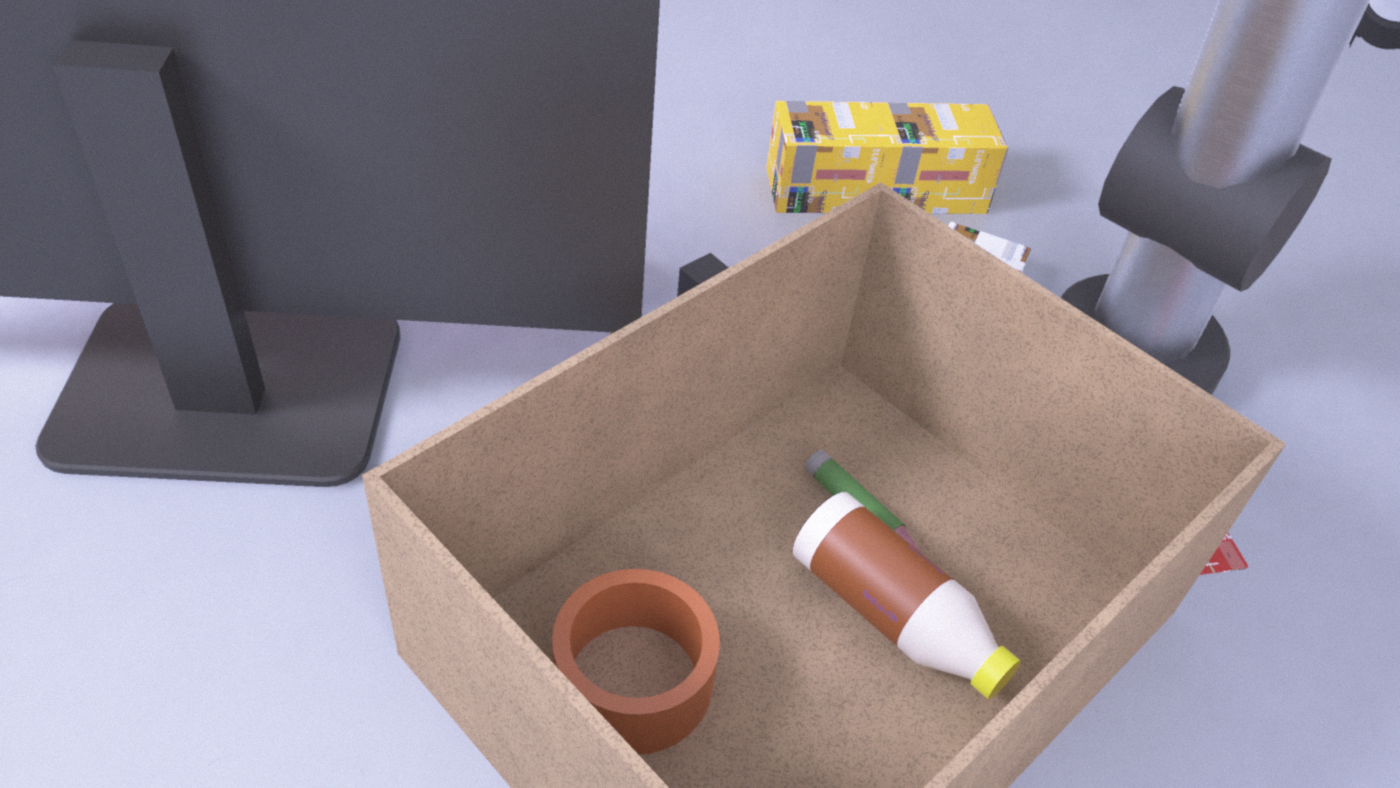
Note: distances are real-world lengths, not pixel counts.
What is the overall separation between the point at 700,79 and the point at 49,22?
65.6cm

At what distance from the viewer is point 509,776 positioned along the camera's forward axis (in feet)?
2.159

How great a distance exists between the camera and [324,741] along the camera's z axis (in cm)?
67.8

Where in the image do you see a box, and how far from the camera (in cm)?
[886, 150], 100.6 cm

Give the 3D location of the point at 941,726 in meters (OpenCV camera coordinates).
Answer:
(0.144, 0.199, 0.711)

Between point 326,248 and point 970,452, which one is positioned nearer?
point 326,248

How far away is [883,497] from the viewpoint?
82.9cm

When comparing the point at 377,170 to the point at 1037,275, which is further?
the point at 1037,275

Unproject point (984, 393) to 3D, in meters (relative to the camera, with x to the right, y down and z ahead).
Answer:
(0.194, 0.000, 0.813)

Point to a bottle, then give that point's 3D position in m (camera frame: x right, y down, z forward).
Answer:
(902,593), at (0.122, 0.120, 0.715)

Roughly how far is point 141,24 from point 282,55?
2.90 inches

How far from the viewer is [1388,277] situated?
3.448ft

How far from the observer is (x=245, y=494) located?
2.599ft

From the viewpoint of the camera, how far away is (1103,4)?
1.358 metres

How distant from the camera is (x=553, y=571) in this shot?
76.6cm

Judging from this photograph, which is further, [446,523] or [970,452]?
[970,452]

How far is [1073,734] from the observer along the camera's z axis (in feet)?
2.356

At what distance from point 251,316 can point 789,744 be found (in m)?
0.509

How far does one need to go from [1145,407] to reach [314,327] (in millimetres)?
585
